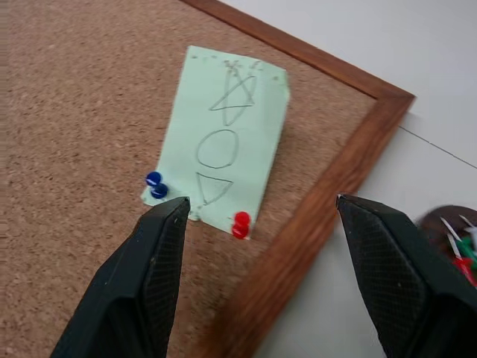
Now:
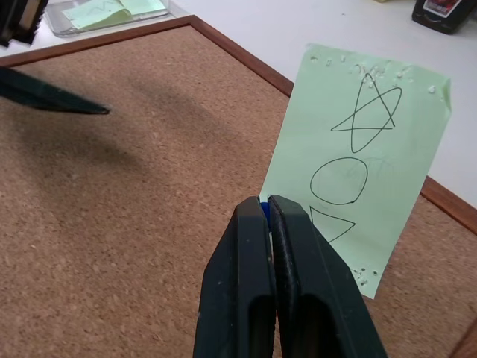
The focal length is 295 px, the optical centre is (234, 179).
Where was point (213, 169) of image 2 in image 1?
[67, 67]
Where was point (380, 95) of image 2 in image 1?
moved
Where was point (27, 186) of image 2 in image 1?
out of view
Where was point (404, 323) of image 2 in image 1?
[275, 167]
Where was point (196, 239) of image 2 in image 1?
[48, 135]
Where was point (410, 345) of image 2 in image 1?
[280, 184]
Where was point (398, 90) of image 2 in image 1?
moved
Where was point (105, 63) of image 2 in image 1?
out of view
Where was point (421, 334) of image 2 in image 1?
[291, 172]
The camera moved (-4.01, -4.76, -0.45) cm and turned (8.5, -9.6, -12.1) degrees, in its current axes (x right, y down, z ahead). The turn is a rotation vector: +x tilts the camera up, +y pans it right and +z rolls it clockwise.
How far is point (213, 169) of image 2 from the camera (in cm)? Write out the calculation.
In image 1: (67, 67)
Lens distortion: small
Without the rotation = (67, 67) rotated by (-8.5, 9.6, 12.1) degrees = (152, 97)
Disparity in y = 97 - 169 = -72 px
Pixels from centre = 97 - 179 = -82 px
Depth = (focal length × move down - pixels from centre × move ahead) / disparity = (295 × (-4.76) - (-82) × (-0.45)) / (-72) = (-1404.2 - 36.9) / (-72) = -1441.1 / (-72) = 20.0 cm
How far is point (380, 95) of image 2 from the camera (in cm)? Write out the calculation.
In image 1: it moved, so can't triangulate
Depth by eye ≈ 10.0 cm
